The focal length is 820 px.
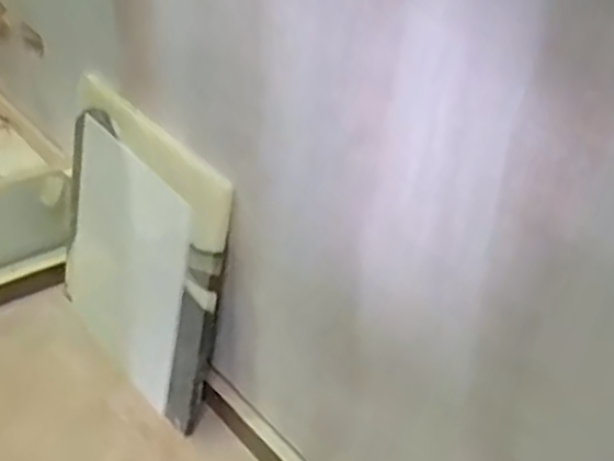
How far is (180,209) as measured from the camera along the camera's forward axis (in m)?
0.955

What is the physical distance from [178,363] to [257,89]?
396mm

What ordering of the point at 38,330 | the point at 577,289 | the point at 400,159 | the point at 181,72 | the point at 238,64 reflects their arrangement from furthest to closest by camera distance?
the point at 38,330 > the point at 181,72 > the point at 238,64 > the point at 400,159 > the point at 577,289

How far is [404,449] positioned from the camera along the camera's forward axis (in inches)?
29.41

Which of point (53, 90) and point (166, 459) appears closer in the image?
point (166, 459)

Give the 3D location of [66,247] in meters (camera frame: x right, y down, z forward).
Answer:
(-0.364, 0.026, 1.247)

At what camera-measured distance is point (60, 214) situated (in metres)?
1.247

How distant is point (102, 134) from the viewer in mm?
1071

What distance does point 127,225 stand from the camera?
105.7cm

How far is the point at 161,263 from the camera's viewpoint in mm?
996

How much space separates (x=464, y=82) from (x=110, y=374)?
0.725m

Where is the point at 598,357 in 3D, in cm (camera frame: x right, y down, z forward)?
(21.0, 9.2, 58.3)

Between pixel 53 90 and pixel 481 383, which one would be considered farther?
pixel 53 90

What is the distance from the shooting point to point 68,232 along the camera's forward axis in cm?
125.5

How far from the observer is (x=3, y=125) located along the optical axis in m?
1.398

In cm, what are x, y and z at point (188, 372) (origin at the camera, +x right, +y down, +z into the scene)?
(-14.7, 17.5, 101.4)

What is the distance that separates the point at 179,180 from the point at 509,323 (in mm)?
460

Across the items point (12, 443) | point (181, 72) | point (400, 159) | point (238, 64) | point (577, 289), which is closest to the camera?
point (577, 289)

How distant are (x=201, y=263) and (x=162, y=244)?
74mm

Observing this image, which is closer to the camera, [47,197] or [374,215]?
[374,215]

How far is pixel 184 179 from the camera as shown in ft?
3.067

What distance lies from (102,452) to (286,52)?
55.1 centimetres

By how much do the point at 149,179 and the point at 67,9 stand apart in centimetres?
25.1
